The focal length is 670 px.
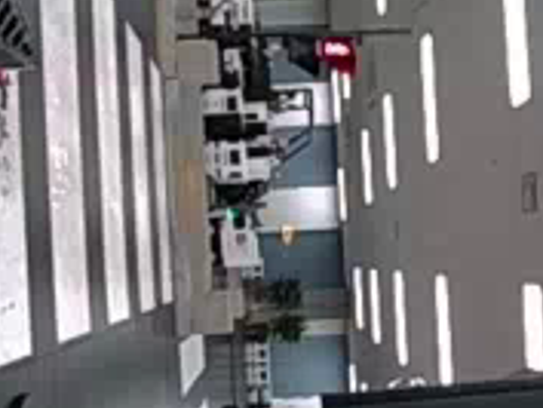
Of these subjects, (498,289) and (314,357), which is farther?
(314,357)

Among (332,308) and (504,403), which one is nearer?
(504,403)

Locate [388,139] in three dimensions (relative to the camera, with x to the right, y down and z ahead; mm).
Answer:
(1544, -844, 8890)

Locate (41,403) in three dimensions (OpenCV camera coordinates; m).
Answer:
(-0.989, 0.859, 2.799)

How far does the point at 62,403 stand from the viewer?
121.34 inches

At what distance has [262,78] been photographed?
972.1 cm

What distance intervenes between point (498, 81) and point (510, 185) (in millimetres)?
749

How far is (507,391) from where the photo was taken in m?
1.596

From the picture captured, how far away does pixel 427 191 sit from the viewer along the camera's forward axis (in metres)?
6.861

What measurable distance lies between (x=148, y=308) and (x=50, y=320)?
2.175 m

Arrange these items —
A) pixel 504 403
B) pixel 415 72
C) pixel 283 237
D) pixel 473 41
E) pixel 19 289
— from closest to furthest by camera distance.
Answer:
pixel 504 403 < pixel 19 289 < pixel 473 41 < pixel 415 72 < pixel 283 237

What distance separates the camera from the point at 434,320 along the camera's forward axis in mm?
6898

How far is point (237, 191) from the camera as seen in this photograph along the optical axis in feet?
34.128

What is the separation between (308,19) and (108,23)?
8.329 meters

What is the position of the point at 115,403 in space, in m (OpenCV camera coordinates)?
(-0.950, 1.213, 3.956)

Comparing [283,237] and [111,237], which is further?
[283,237]

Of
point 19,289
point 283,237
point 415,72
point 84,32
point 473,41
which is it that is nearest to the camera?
point 19,289

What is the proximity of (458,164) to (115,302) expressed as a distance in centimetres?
318.3

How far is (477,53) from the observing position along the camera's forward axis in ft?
16.839

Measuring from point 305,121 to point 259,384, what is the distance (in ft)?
17.650

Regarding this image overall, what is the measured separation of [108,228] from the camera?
4.199 m

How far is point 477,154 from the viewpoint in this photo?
5221 mm

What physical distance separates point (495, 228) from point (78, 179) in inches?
117.24
